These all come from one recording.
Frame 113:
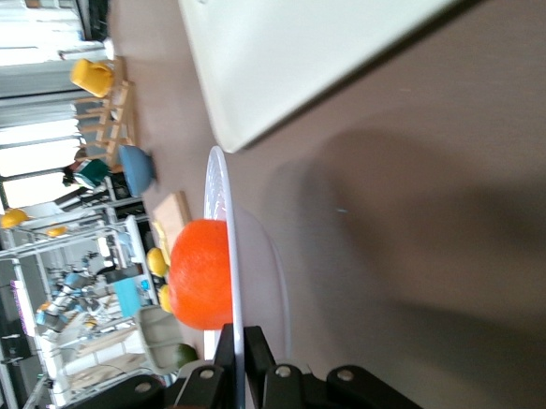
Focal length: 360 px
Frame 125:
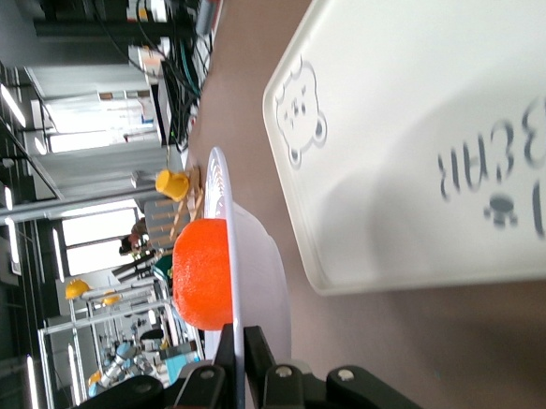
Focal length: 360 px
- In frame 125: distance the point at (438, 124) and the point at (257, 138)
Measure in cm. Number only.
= 35.8
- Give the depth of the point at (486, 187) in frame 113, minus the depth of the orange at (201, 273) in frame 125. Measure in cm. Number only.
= -4.5
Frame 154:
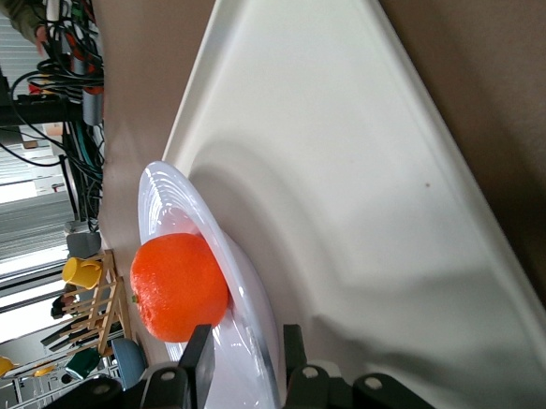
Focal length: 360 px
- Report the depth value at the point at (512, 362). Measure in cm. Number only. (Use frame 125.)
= 22.4
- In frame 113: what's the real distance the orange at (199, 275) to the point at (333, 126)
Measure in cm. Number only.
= 12.7
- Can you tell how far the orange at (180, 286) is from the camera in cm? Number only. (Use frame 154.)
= 22.2
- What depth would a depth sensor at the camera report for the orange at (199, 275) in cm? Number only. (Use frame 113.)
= 20.4
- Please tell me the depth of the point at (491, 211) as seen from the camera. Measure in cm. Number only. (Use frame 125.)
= 21.7
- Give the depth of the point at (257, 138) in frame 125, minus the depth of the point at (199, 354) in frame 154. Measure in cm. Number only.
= 43.7
